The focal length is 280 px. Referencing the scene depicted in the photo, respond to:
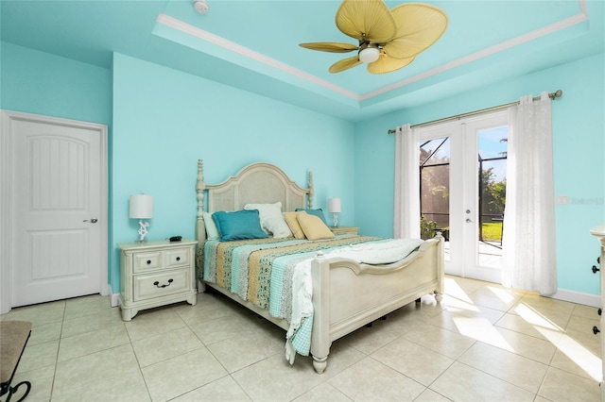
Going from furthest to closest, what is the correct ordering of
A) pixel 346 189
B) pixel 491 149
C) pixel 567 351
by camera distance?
1. pixel 346 189
2. pixel 491 149
3. pixel 567 351

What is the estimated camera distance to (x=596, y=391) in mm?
1581

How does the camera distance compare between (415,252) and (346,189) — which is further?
(346,189)

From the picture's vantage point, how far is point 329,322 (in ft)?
5.99

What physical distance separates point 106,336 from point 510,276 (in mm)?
4335

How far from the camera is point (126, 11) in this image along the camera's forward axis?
2330 millimetres

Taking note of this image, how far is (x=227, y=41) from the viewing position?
3.04 meters

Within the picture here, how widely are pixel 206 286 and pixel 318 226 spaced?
5.11ft

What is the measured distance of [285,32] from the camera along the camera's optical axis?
2.85 metres

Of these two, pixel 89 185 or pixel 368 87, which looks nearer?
pixel 89 185

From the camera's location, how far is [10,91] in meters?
2.73

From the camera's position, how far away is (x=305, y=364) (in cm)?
185

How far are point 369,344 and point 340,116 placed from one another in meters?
4.00

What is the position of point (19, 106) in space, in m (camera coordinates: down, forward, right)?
(-0.96, 2.77, -2.85)

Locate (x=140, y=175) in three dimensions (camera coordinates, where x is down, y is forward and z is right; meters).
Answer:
(-0.28, 3.05, -1.80)

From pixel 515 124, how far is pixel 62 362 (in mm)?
4974

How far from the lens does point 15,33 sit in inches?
101

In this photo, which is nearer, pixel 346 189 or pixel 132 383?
pixel 132 383

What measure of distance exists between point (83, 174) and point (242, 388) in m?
2.99

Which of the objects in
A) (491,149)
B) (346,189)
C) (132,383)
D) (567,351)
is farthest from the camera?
(346,189)

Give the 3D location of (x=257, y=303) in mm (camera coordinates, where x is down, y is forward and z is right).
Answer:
(829, 2227, -363)

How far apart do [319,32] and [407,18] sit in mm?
1266

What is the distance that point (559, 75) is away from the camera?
3150mm
